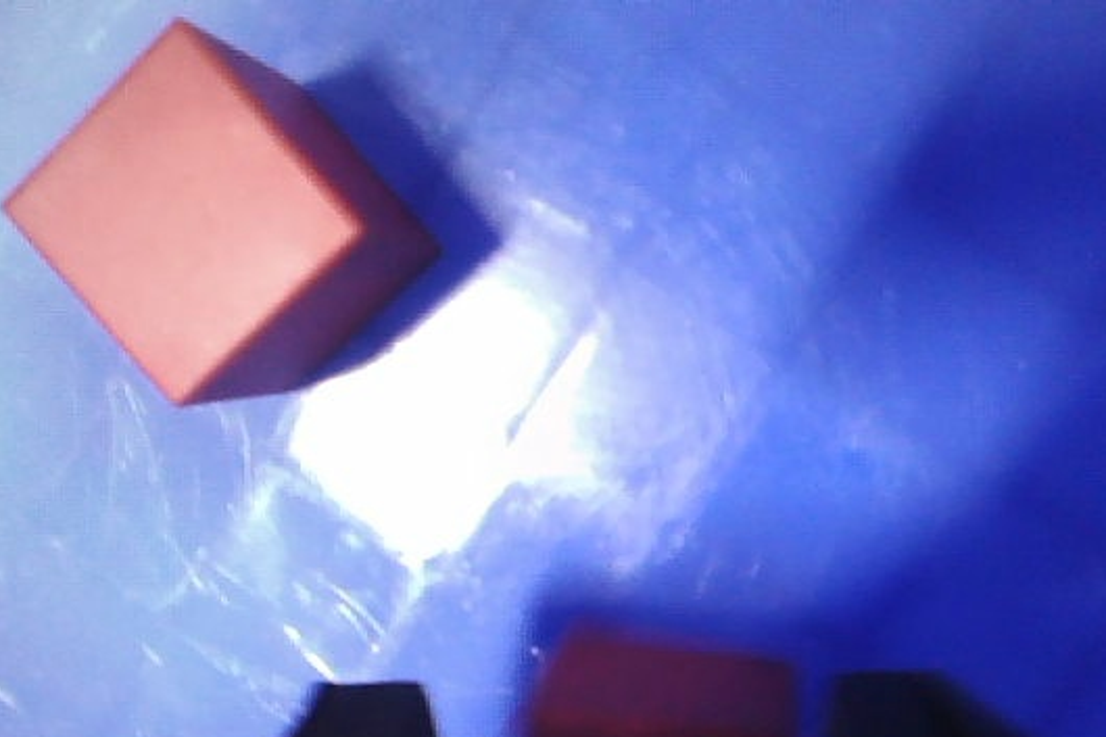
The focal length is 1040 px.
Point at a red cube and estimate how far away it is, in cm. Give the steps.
Location: (207, 209)
Endpoints: (104, 95), (332, 351)
Size in the image = sqrt((332 - 104)**2 + (351 - 95)**2) = 343 px
Physical size ~ 4.6 cm
Depth = focal length * physical size / size in the image = 1040 * 4.6 / 343 = 13.9 cm
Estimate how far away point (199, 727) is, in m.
0.176
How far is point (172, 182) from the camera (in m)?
0.131
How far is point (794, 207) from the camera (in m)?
0.169
